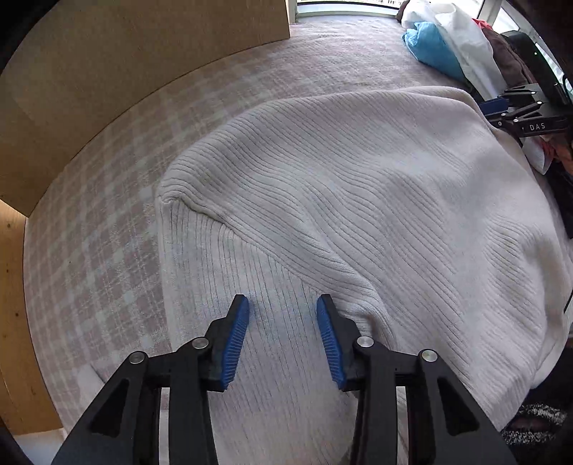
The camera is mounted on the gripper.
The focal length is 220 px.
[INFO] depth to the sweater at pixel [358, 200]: 13.0cm
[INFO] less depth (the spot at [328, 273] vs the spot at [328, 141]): the spot at [328, 273]
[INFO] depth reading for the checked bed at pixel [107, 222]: 14.2cm
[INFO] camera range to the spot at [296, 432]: 10.1cm
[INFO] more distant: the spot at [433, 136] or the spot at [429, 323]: the spot at [433, 136]
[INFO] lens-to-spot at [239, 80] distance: 16.8cm
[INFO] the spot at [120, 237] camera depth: 13.8cm
